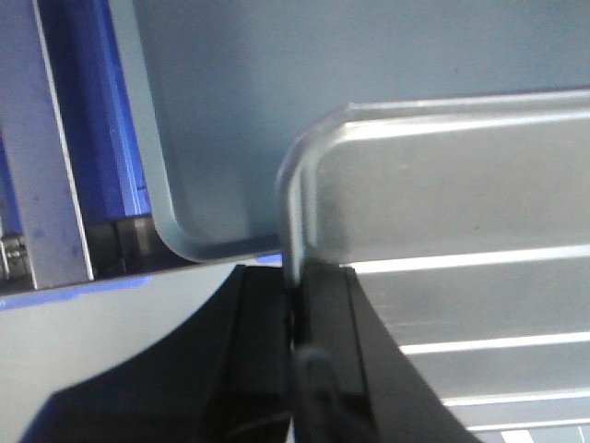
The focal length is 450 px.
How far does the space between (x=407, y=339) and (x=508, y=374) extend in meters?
0.044

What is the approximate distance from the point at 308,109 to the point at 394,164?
0.173 metres

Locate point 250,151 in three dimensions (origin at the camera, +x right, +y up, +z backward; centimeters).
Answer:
(-2.0, 2.9, -27.4)

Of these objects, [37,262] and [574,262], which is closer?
[574,262]

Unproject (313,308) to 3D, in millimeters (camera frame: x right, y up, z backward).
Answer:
(6, -23, -95)

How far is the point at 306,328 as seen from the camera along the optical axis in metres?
0.088

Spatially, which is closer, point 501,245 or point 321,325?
point 321,325

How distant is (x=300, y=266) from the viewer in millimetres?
111

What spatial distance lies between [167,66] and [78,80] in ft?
0.165

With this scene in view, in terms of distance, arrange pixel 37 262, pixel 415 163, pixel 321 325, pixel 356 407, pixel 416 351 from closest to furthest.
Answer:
pixel 356 407
pixel 321 325
pixel 415 163
pixel 416 351
pixel 37 262

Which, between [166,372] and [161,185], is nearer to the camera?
[166,372]

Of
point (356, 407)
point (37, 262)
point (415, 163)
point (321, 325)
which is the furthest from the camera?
point (37, 262)

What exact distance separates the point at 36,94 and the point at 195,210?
10.6 cm

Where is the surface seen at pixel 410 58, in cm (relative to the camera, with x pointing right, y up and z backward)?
(7.8, 8.8, -28.2)

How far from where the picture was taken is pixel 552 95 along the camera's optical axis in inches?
4.27

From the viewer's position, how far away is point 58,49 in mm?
255

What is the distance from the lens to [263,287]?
0.343 feet

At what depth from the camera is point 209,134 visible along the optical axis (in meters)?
0.272

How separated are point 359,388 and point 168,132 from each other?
8.92 inches

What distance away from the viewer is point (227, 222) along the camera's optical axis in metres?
0.272

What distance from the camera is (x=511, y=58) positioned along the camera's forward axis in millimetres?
284

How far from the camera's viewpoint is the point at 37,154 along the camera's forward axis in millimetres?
251

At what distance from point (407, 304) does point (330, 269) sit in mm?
35
